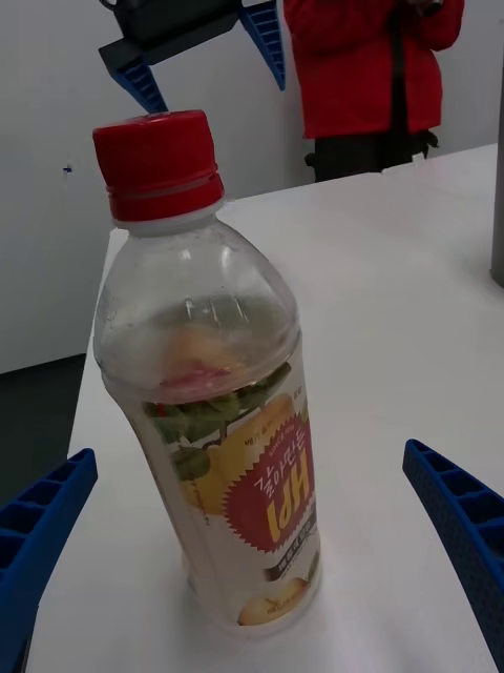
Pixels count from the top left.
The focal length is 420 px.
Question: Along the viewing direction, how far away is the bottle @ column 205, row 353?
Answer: I'd say 10.9 cm.

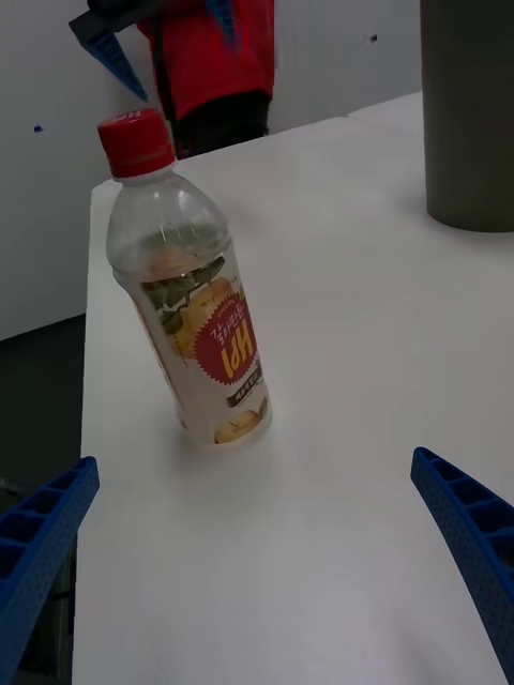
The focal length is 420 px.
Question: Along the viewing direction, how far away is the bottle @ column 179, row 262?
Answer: I'd say 20.2 cm.

